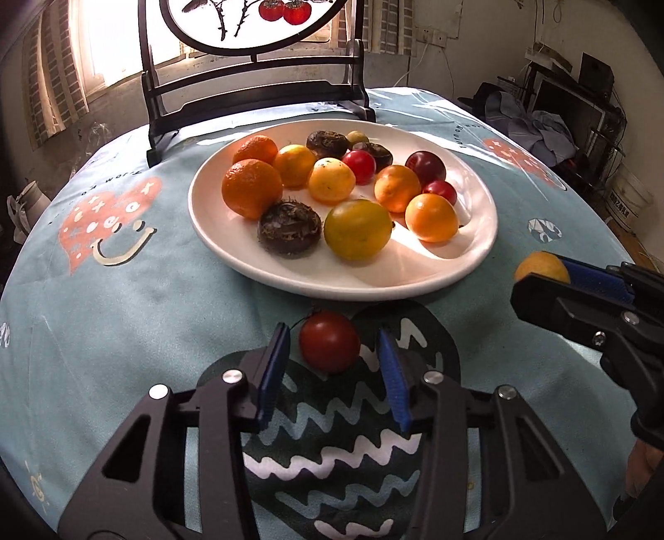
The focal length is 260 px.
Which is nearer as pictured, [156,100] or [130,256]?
[130,256]

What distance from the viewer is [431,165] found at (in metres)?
0.20

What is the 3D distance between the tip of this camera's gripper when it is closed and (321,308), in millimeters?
19

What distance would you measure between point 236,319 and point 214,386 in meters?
0.07

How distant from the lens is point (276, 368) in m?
0.09

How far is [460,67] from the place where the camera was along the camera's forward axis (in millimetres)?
866

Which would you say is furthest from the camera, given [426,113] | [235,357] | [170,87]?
[426,113]

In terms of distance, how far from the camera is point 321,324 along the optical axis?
0.12 meters

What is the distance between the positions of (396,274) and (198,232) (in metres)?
0.12

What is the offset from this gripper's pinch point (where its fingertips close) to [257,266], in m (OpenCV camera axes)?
(-0.042, -0.033, 0.012)

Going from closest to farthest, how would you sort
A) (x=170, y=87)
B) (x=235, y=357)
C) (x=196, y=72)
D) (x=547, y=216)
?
(x=235, y=357) < (x=547, y=216) < (x=170, y=87) < (x=196, y=72)

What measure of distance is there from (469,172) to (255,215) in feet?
0.66

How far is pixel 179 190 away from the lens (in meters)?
0.23

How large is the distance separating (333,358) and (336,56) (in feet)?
1.43

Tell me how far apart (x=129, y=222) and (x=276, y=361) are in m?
0.22

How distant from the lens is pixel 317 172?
0.18 metres

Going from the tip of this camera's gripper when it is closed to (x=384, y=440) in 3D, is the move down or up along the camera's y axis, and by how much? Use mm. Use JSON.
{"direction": "down", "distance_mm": 53}

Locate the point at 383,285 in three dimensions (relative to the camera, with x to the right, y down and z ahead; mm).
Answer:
(31, 13, 151)

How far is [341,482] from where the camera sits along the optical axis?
8.7 centimetres

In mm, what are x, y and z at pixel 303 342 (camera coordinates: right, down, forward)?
(-14, 37, 117)

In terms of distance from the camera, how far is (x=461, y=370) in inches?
4.83

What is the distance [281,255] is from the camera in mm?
163

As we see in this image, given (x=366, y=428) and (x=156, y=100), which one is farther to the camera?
(x=156, y=100)

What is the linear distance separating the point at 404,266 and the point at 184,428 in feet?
0.49

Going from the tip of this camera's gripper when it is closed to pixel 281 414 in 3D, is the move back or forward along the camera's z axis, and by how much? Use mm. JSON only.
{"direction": "back", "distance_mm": 21}

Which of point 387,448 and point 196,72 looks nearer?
point 387,448

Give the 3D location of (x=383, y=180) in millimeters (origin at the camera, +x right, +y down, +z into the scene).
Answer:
(39, -62, 181)
